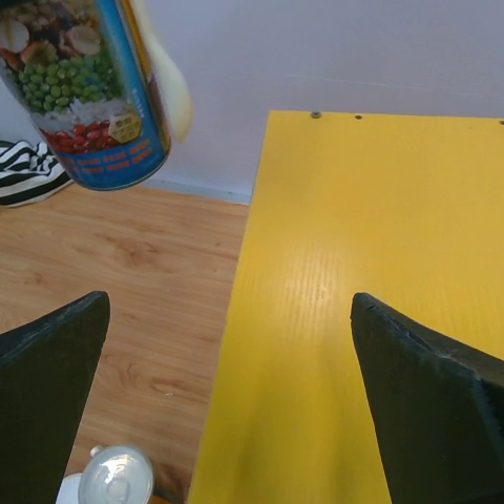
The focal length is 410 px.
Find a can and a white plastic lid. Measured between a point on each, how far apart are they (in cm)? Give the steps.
Can: at (72, 60), depth ≈ 17.0 cm
White plastic lid: at (117, 477), depth ≈ 35.6 cm
Offset across the image ≈ 28.3 cm
Depth offset = 35.6 - 17.0 = 18.6 cm
Total distance = sqrt(offset across the image^2 + depth offset^2) = sqrt(28.3^2 + 18.6^2) = 33.9 cm
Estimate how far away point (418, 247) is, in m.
0.232
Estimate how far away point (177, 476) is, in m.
0.481
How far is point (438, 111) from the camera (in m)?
0.529
